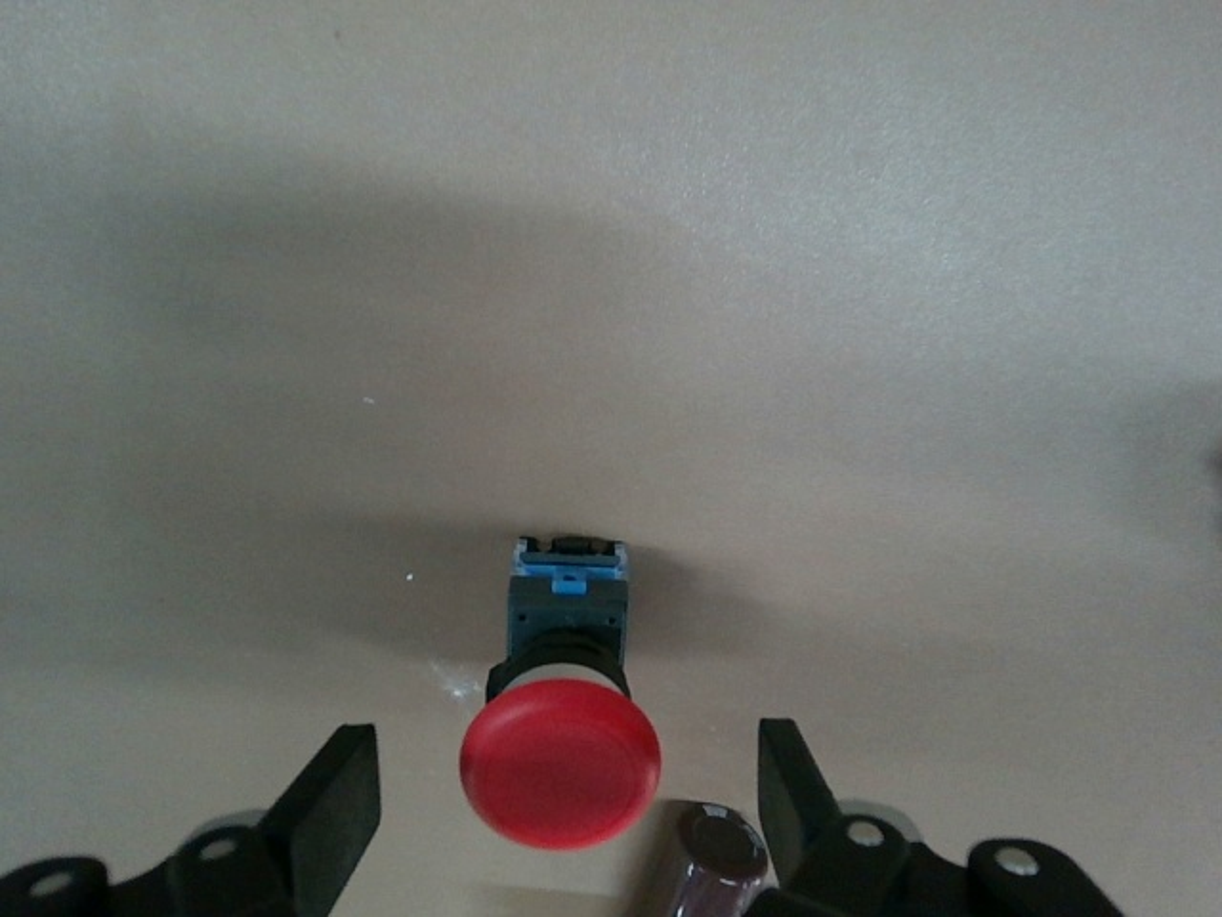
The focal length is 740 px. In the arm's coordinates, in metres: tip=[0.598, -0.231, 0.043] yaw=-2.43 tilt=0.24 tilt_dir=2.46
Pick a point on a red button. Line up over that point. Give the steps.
Red button: at (562, 770)
Going straight down, the gripper lands at: (570, 746)
Offset right in the picture ≈ -0.001 m
Offset up in the picture ≈ 0.013 m (measured parallel to the ground, though from here the point appears below the landing spot)
Picture right, in the arm's axes = (cos(yaw), sin(yaw)) = (cos(-2.43), sin(-2.43)) = (-0.757, -0.653)
Picture up, in the arm's axes = (-sin(yaw), cos(yaw)) = (0.653, -0.757)
Move = offset right × picture right + offset up × picture up = -0.001 × (-0.757, -0.653) + 0.013 × (0.653, -0.757) = (0.009, -0.009) m
Goal = tip + move = (0.598, -0.231) + (0.009, -0.009) = (0.607, -0.240) m
Length of the move = √(0.009² + (-0.009)²) = 0.013 m
Lined up already (within 0.02 m)? 0.013 < 0.02, so yes
